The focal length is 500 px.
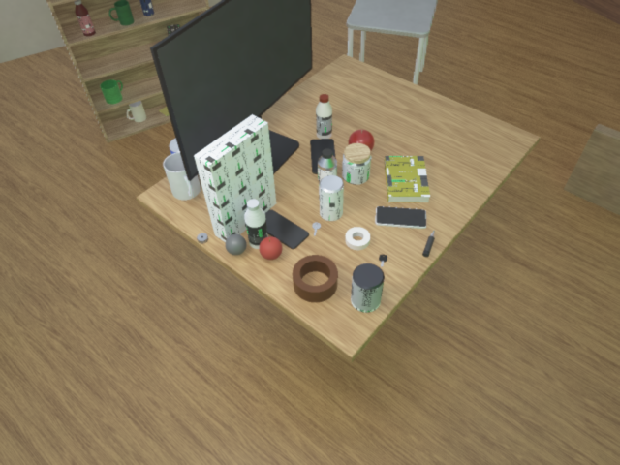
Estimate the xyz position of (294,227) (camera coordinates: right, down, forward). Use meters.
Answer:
(-0.042, -0.015, 1.402)

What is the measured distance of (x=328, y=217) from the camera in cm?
140.8

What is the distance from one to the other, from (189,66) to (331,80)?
816mm

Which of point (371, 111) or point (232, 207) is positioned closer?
point (232, 207)

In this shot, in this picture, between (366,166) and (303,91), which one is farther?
(303,91)

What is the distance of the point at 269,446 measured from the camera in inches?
68.44

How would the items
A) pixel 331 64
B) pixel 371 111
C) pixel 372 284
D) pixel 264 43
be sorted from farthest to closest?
1. pixel 331 64
2. pixel 371 111
3. pixel 264 43
4. pixel 372 284

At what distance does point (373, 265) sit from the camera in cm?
118.6

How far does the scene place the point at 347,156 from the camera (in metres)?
1.45

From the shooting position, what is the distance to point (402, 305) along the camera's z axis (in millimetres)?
2086

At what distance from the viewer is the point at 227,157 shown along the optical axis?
3.903 feet

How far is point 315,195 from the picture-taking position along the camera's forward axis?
1491mm

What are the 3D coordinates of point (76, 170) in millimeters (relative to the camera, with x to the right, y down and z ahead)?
(-1234, -330, 2662)

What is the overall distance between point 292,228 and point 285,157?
292 mm

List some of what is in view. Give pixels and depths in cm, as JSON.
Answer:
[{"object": "bottle", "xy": [324, 117], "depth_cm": 158.7}, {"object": "can", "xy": [367, 287], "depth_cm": 114.8}, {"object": "jar", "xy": [356, 164], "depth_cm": 145.0}]

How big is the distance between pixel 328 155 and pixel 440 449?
1073 mm

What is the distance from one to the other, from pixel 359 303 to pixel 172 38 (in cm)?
72.6

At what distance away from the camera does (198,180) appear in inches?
58.63
